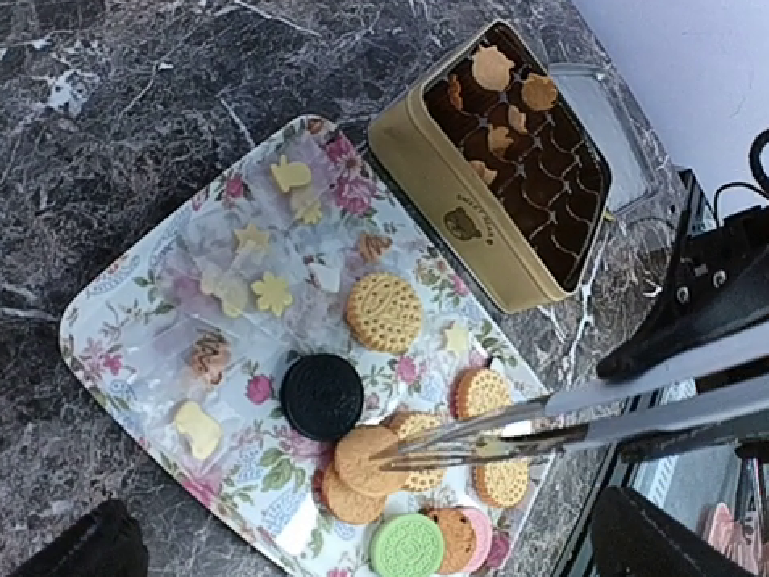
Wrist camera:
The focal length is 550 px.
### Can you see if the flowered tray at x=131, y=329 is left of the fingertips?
Yes

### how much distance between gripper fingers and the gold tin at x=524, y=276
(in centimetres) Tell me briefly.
Distance is 30.2cm.

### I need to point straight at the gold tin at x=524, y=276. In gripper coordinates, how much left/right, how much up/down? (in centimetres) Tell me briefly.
You'd move 11.1cm to the right and 8.7cm down.

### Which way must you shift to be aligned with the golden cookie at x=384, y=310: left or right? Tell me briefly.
It's right for the golden cookie at x=384, y=310.

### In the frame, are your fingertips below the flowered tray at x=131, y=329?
Yes.

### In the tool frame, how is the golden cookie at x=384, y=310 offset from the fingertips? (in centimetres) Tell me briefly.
It's 1.1cm to the right, 7.8cm down and 21.0cm forward.

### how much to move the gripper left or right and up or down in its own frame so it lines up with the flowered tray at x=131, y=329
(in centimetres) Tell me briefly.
Go 10.9cm to the left and 4.9cm down.

